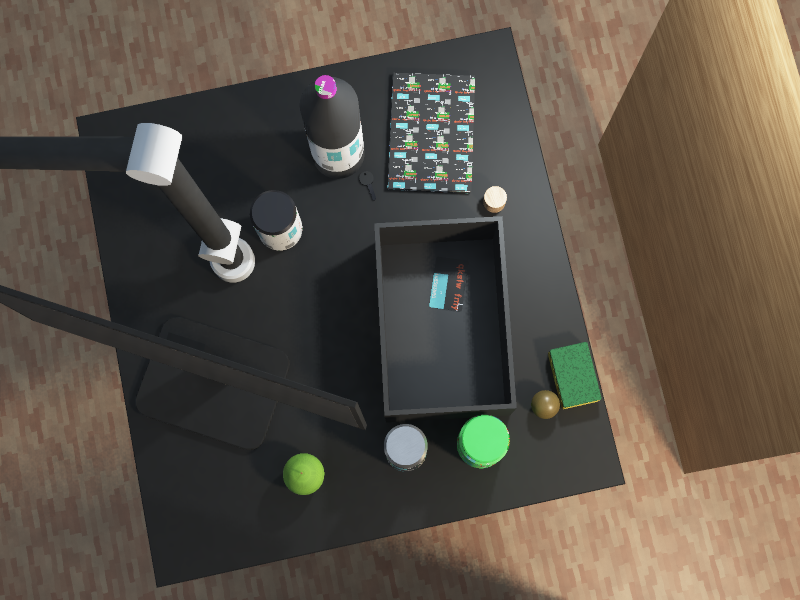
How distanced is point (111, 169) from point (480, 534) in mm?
1546

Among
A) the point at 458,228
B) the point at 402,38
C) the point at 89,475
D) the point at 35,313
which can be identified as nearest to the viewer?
the point at 35,313

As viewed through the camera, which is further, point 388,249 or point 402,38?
point 402,38

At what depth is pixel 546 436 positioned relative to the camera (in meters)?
1.87

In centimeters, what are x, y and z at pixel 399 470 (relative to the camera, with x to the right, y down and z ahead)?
(-0.1, 27.2, 185.6)

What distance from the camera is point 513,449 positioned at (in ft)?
6.12

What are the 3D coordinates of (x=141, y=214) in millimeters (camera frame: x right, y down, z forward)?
(-432, -143, 1947)

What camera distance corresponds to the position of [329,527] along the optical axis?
1.85m

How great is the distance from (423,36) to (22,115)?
3.320ft

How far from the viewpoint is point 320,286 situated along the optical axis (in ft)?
6.30

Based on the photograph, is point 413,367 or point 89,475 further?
point 89,475

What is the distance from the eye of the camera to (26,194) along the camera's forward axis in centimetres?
283.9

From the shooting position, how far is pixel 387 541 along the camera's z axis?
267.3 cm

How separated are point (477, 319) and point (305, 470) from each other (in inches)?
14.65

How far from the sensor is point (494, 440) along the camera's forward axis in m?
1.75

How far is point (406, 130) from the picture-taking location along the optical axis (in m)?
1.96

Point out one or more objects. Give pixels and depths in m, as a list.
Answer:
- cylinder [494, 199]: 1.915 m
- bottle [333, 126]: 1.718 m

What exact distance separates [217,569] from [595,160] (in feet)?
4.85
